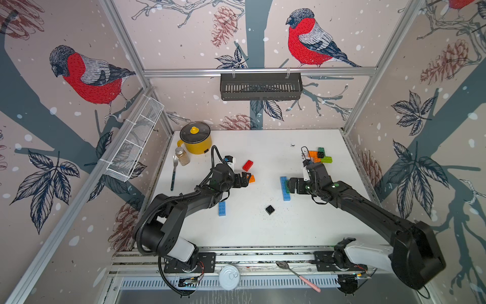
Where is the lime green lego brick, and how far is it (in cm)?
(326, 159), 103.3 cm
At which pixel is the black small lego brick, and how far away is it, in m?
(269, 209), 0.870 m
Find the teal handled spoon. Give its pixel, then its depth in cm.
(175, 160), 107.4 cm
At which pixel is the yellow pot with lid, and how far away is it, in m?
(195, 137), 1.111 m
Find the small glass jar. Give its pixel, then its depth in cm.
(183, 159), 102.0 cm
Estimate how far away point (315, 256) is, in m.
0.756
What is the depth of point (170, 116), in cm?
118.6
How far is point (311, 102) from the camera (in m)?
1.122
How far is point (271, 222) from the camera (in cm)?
85.5
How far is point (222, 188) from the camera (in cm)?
74.8
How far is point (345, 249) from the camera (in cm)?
63.9
